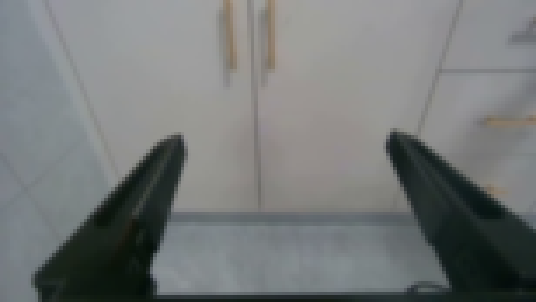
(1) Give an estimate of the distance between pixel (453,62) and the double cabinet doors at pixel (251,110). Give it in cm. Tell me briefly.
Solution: The distance is about 46.4 cm.
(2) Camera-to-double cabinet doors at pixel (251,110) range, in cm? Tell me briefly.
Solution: It's 66.3 cm away.
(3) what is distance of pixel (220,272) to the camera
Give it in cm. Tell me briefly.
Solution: Roughly 85.7 cm from the viewpoint.
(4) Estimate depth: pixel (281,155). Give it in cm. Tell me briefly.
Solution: It's about 74.2 cm away.
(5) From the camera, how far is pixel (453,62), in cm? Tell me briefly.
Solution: Around 59.2 cm.
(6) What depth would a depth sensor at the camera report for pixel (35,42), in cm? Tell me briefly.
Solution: Roughly 54.5 cm.
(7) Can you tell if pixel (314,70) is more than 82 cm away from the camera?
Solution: No
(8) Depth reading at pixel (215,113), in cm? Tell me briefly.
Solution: The camera is 66.8 cm from pixel (215,113).
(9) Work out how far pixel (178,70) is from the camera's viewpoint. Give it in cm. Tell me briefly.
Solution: 60.5 cm from the camera.
